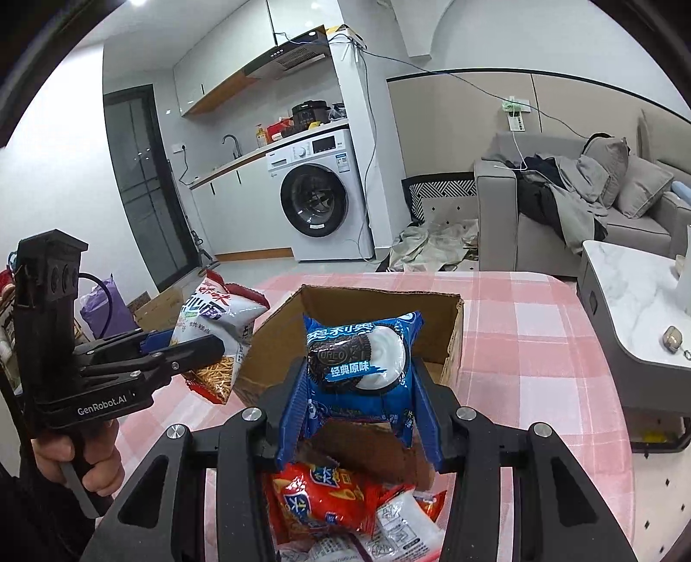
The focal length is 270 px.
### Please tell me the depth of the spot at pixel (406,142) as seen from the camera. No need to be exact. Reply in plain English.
The spot at pixel (406,142) sits 2.3 metres from the camera.

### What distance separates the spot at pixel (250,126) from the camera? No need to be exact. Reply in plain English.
The camera is separated from the spot at pixel (250,126) by 2.5 metres.

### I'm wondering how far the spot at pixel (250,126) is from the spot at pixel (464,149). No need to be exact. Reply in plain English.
The distance of the spot at pixel (464,149) from the spot at pixel (250,126) is about 2.5 metres.

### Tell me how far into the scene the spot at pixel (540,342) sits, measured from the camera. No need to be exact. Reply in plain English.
From the viewpoint of this photo, the spot at pixel (540,342) is 0.3 metres away.

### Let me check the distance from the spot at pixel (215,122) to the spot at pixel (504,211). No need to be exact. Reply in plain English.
The spot at pixel (215,122) and the spot at pixel (504,211) are 3.7 metres apart.

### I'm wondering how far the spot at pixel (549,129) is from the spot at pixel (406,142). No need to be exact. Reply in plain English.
The segment joining the spot at pixel (406,142) and the spot at pixel (549,129) has a length of 1.5 metres.

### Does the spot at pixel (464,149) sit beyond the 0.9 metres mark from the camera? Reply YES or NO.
YES

